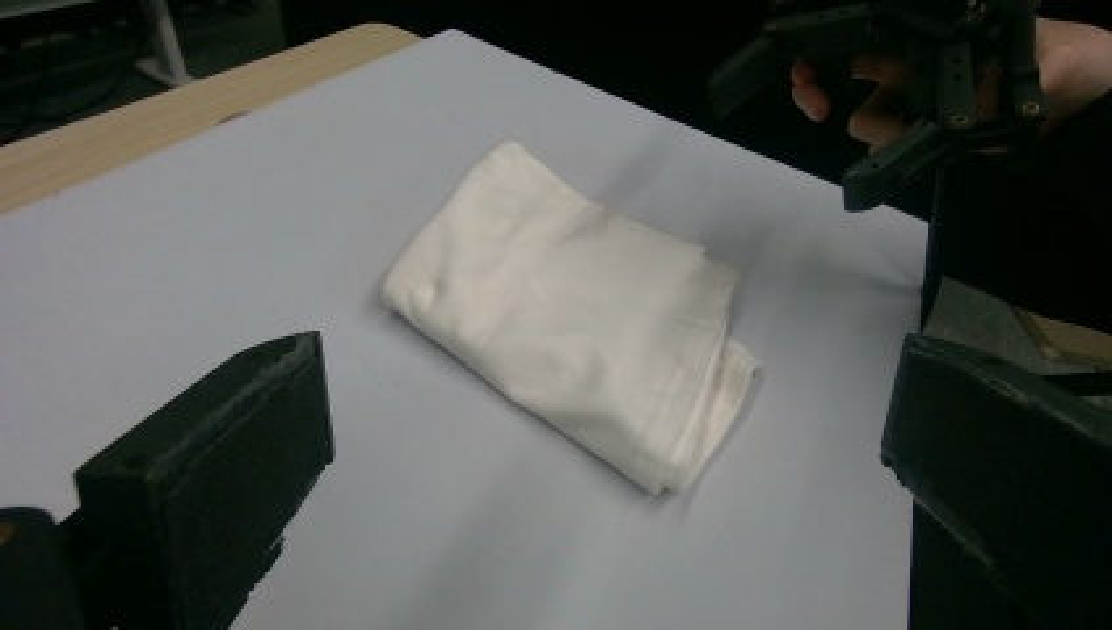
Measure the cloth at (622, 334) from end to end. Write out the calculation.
Physical span ≈ 19.4 cm
Opposite edges: (438, 212), (737, 411)
Apparent span = √((737 − 438)² + (411 − 212)²) = 359 px
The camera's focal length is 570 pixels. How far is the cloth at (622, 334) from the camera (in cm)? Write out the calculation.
Depth = focal length × physical span / apparent span = 570 × 19.4 / 359 = 30.8 cm
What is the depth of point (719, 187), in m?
0.474
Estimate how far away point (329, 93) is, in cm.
46.6
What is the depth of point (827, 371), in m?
0.348
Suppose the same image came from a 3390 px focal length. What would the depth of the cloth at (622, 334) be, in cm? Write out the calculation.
Depth = focal length × physical span / apparent span = 3390 × 19.4 / 359 = 183.2 cm
